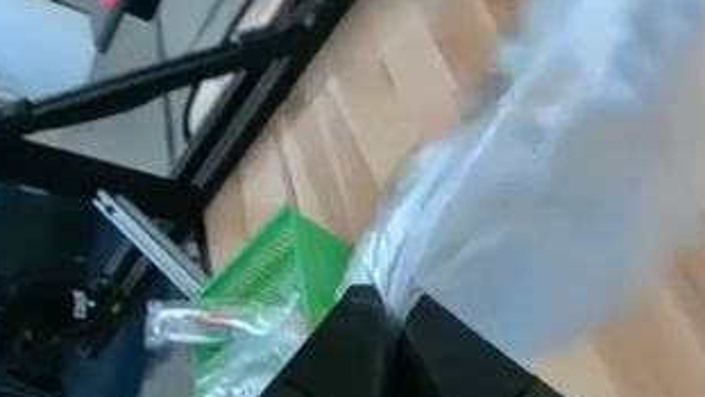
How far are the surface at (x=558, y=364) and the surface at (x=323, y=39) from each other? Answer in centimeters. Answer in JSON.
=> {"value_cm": 36.0}
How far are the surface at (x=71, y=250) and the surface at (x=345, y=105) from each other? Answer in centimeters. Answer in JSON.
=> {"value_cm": 147.6}
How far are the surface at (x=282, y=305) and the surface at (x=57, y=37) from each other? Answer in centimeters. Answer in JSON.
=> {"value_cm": 437.6}
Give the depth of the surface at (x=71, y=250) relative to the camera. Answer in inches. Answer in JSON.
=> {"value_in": 72.9}
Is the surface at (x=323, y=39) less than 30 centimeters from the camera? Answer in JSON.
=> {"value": false}
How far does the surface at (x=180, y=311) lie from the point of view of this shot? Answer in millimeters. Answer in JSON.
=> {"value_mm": 553}
